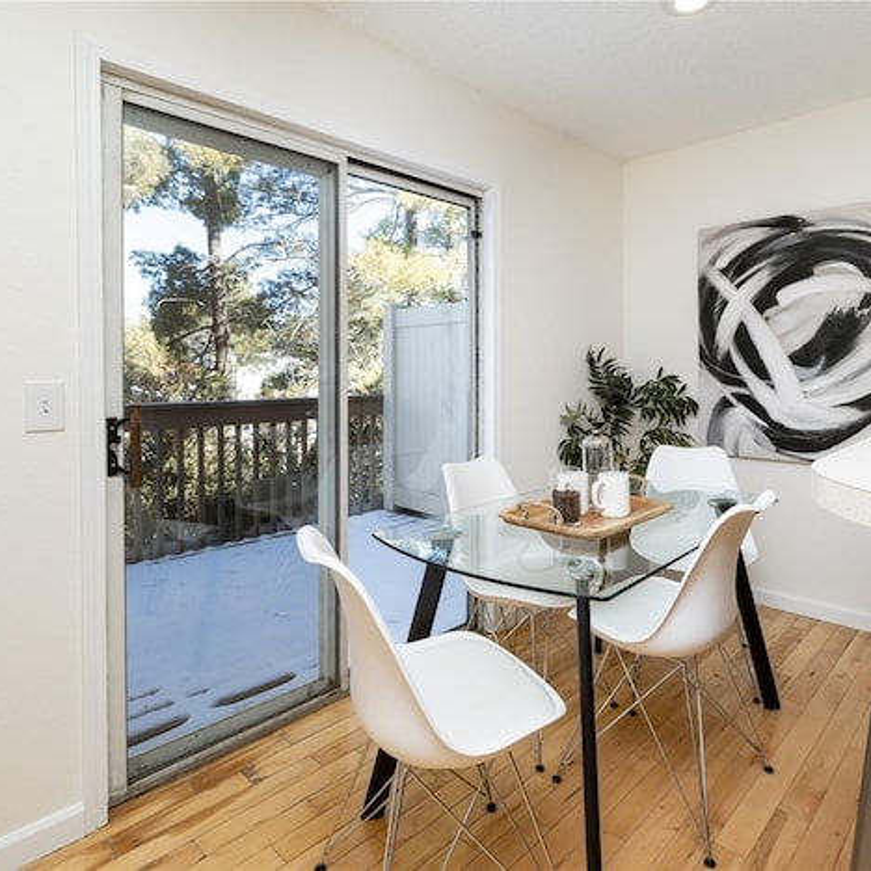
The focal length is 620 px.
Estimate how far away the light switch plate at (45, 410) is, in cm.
163.8
